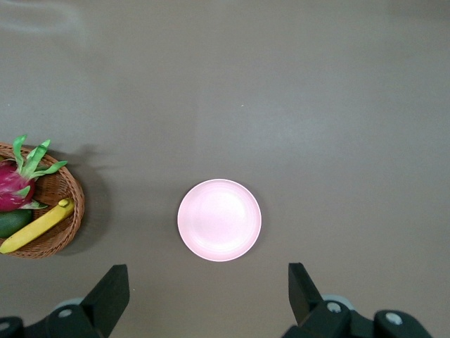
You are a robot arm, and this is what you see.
The pink plate near (219,213): how wide?
[A] 3.8 in
[B] 1.9 in
[C] 7.7 in
[D] 1.0 in
[C]

